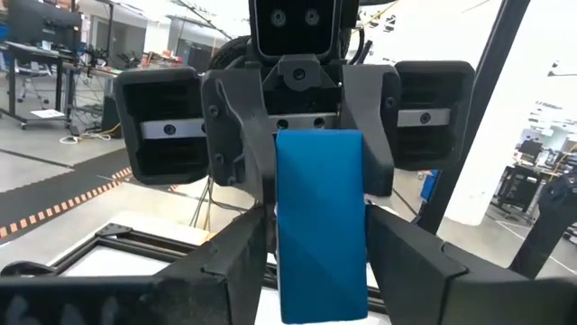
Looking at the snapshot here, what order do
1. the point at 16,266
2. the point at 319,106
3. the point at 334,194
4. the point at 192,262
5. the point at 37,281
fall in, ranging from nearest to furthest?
the point at 37,281
the point at 192,262
the point at 334,194
the point at 319,106
the point at 16,266

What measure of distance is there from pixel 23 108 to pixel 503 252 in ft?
19.359

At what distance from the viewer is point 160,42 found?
473.2cm

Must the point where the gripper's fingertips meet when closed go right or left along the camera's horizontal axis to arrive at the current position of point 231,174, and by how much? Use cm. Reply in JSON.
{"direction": "left", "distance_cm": 4.0}

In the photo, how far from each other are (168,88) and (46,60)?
175.03 inches

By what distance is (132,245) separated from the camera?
68.6 centimetres

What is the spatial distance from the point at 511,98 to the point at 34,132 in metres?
5.447

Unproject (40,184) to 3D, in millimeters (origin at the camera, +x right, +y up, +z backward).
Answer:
(-2052, -159, -2361)

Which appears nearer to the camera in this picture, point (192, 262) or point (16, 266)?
point (192, 262)

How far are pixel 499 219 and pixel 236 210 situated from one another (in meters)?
3.995

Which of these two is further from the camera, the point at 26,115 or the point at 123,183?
the point at 26,115

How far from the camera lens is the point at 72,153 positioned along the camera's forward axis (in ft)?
10.033

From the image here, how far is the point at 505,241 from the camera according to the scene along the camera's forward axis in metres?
3.556

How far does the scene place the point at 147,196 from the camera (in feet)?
8.680

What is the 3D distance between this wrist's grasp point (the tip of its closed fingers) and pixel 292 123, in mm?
59

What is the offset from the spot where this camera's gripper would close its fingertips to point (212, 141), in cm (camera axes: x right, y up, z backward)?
(-4.8, 3.0, -3.0)

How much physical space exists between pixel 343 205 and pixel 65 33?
4.545 m

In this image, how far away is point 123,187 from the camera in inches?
105.02

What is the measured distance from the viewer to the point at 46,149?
2984 millimetres

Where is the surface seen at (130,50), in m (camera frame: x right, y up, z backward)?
(-2.579, 1.844, -4.643)

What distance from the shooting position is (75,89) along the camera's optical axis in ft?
12.773

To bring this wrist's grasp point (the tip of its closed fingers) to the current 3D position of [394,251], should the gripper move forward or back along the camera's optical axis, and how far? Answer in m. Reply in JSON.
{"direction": "back", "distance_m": 0.028}

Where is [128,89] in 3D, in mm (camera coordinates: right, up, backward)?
(-80, 37, -143)

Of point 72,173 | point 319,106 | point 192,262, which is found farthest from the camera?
point 72,173

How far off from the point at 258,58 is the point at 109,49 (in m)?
5.313

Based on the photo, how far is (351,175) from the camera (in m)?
0.094

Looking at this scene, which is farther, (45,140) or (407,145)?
(45,140)
